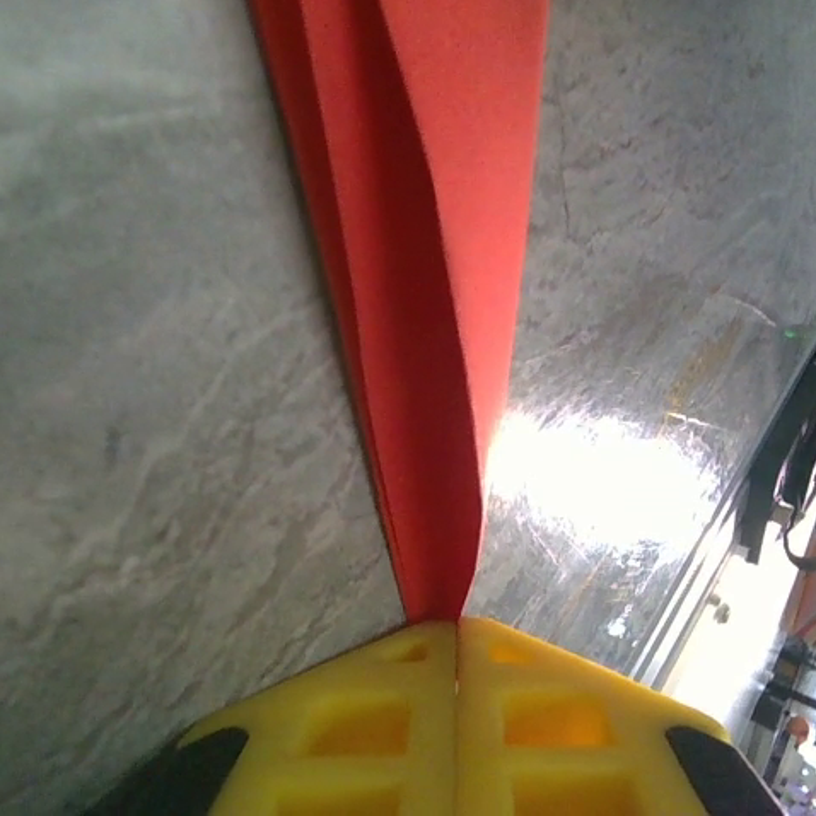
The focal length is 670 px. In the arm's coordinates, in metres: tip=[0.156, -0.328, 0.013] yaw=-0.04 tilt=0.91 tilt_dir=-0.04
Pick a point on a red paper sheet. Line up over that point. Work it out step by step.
Red paper sheet: pixel (408, 94)
Spot straight below the gripper: (426, 644)
Gap right in the image ≈ -0.004 m
Gap up in the image ≈ 0.072 m
Image right, in the arm's axes = (cos(yaw), sin(yaw)) = (cos(-0.04), sin(-0.04)) = (0.999, -0.040)
Image up, in the arm's axes = (-sin(yaw), cos(yaw)) = (0.040, 0.999)
Move = gap right × image right + gap up × image up = -0.004 × (0.999, -0.040) + 0.072 × (0.040, 0.999) = (-0.001, 0.072) m
New position = tip + move = (0.156, -0.328) + (-0.001, 0.072) = (0.155, -0.256) m
Length of the move = √((-0.001)² + 0.072²) = 0.072 m
Already lined up (within 0.02 m)? 0.072 ≥ 0.02, so no
